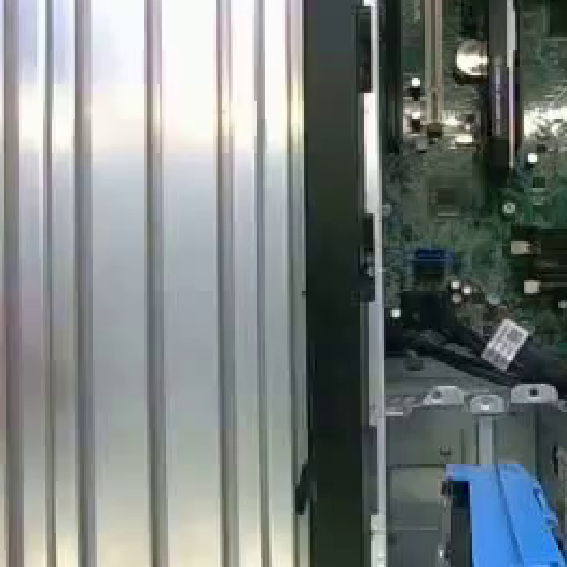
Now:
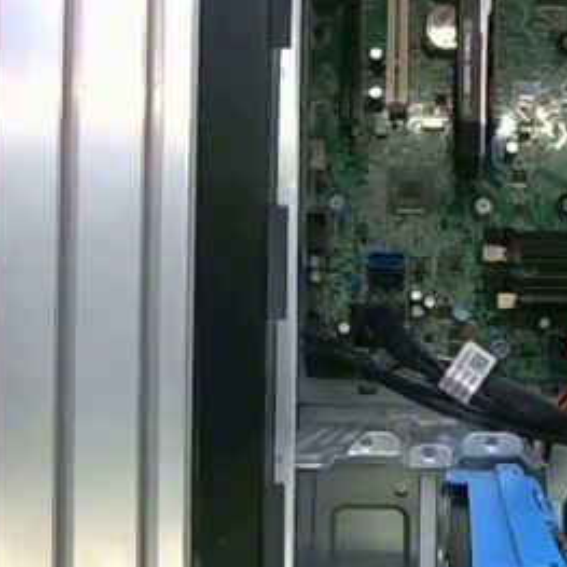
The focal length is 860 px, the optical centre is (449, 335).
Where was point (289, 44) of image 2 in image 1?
[371, 88]
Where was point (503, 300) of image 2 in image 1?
[529, 287]
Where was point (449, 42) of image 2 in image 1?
[477, 70]
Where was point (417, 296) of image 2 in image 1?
[455, 285]
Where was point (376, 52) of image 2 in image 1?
[415, 81]
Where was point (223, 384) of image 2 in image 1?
[330, 351]
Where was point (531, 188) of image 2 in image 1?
[549, 192]
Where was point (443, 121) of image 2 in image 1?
[473, 137]
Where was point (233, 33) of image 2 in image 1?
[330, 83]
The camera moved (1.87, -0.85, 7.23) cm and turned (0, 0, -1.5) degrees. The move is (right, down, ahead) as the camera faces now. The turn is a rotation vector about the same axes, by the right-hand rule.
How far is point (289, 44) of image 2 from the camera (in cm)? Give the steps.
Match in image 1: (371, 88)
Lens distortion: small
With the camera's turn undone = (371, 88) rotated by (0, 0, 1.5) degrees = (377, 86)
Parallax in x = 377 - 289 = 88 px
Pixels from centre = 377 - 449 = -72 px
Depth = (focal length * move right - pixels from centre * move ahead) / parallax = (860 * 1.87 - (-72) * 7.23) / 88 = (1608.2 - (-520.56)) / 88 = 2128.76 / 88 = 24.2 cm
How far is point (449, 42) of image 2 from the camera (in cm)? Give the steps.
Match in image 1: (477, 70)
Lens distortion: small
With the camera's turn undone = (477, 70) rotated by (0, 0, 1.5) degrees = (484, 71)
Parallax in x = 484 - 449 = 35 px
Pixels from centre = 484 - 449 = 35 px
Depth = (focal length * move right - pixels from centre * move ahead) / parallax = (860 * 1.87 - 35 * 7.23) / 35 = (1608.2 - 253.05) / 35 = 1355.15 / 35 = 38.7 cm
